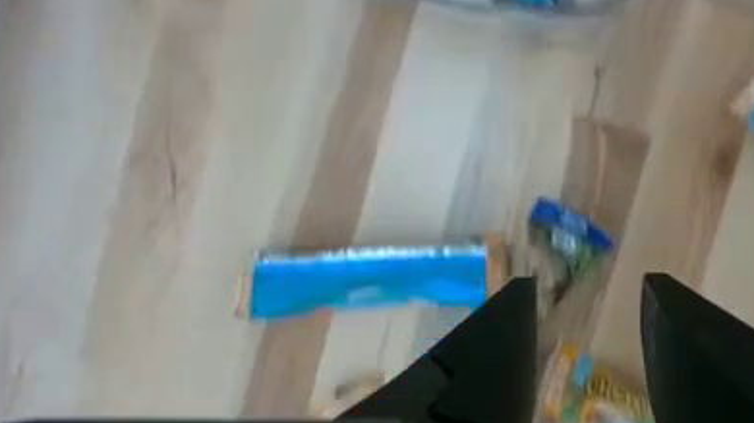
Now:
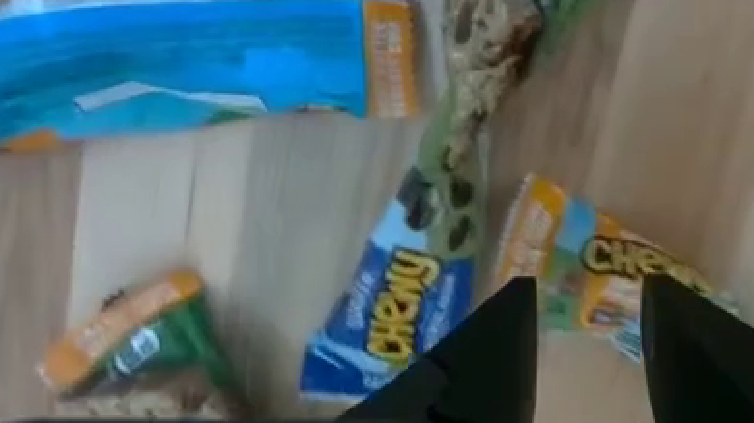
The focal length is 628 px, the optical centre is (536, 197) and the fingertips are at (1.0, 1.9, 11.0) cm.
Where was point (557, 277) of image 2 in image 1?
[570, 398]
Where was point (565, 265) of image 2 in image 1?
[575, 391]
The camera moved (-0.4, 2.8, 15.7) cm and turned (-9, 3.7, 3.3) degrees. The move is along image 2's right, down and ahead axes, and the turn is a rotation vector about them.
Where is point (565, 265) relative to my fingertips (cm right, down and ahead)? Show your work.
In image 1: (575, 391)
Lens distortion: small
Without the rotation = (575, 391) rotated by (9, -3.7, -3.3) degrees = (542, 286)
Disparity in x = 542 - 565 = -23 px
Pixels from centre = 542 - 536 = 6 px
Depth = (focal length * move right - pixels from centre * move ahead) / disparity = (628 * (-0.4) - 6 * 15.7) / (-23) = (-251.2 - 94.2) / (-23) = -345.4 / (-23) = 15.0 cm
Right of the camera = (x - centre x) * depth / focal length = (565 - 536) * 15.0 / 628 = 0.7 cm
Down from the camera = (y - centre y) * depth / focal length = (265 - 197) * 15.0 / 628 = 1.6 cm
Offset = (right, down, depth) - fingertips = (0.7, 1.6, 15.0) - (1.0, 1.9, 11.0) = (-0.3, -0.3, 4.0) cm
Between the fingers? no
